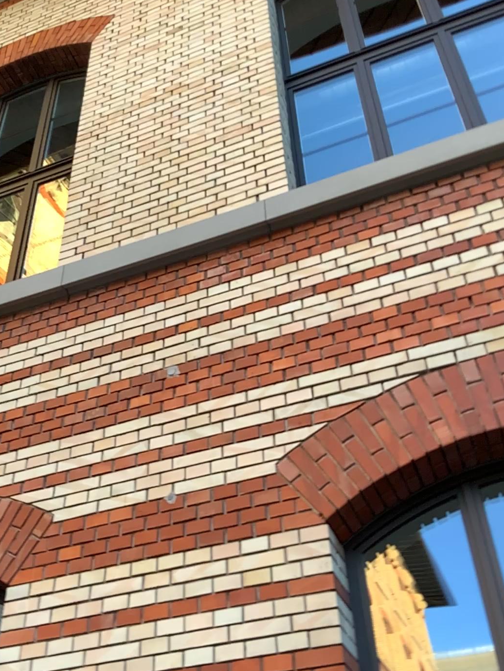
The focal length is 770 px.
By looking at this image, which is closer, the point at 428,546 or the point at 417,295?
the point at 417,295

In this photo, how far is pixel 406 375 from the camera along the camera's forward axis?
3479 millimetres

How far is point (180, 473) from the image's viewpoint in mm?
3555

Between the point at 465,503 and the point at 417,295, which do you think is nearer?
the point at 465,503

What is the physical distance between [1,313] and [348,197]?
2242 mm

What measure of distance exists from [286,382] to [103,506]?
1043 mm

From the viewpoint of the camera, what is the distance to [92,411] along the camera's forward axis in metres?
4.00

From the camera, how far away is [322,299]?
3.94m

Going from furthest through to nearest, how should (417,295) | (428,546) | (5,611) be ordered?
(428,546) → (417,295) → (5,611)

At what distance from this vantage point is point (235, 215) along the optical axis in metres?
4.46

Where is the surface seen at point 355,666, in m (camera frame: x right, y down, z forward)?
(0.39, 1.24, 2.85)

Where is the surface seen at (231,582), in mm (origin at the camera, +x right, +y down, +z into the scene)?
(-84, 1019, 3121)

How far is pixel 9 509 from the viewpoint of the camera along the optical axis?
3.76 metres

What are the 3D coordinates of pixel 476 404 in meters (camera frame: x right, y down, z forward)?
(0.95, 0.29, 3.27)

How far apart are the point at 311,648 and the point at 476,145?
8.79ft

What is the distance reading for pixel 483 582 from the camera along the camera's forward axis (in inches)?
141

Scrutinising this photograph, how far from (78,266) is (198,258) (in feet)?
2.69

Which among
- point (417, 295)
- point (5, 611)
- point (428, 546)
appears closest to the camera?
point (5, 611)

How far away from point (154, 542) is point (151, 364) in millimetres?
1052

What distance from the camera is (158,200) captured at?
4.95 m

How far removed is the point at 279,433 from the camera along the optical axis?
11.5 ft

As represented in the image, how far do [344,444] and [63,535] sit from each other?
1378mm
